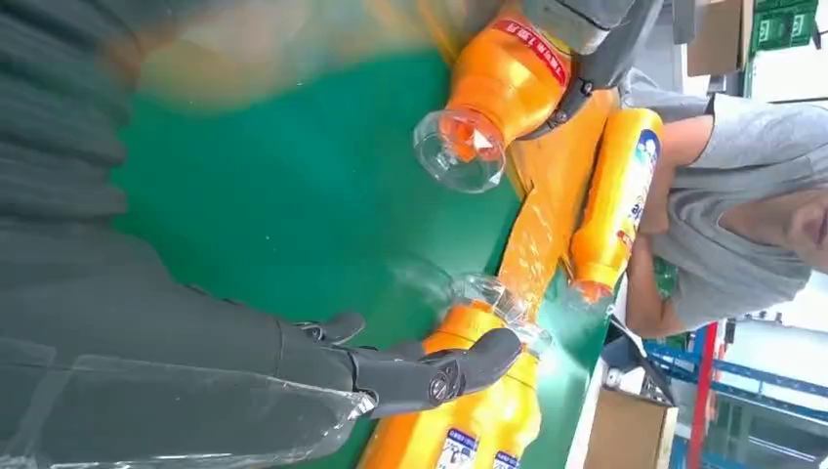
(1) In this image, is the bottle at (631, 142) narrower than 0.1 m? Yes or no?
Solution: Yes.
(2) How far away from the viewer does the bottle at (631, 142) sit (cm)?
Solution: I'd estimate 56.0 cm.
